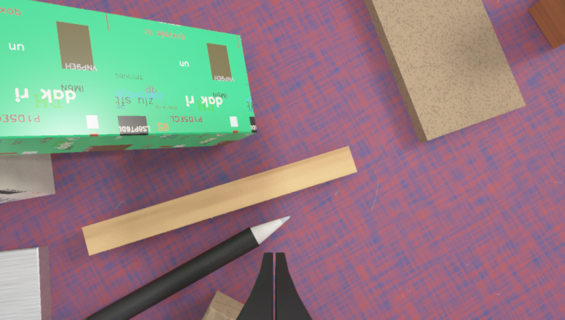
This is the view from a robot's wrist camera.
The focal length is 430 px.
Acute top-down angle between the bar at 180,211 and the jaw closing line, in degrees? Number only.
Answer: 17
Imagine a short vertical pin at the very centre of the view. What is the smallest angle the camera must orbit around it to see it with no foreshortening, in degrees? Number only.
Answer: 82
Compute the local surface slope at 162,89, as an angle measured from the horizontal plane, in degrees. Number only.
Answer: 38
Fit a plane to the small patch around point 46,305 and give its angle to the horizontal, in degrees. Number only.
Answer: 90
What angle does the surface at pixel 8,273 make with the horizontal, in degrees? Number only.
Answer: 0
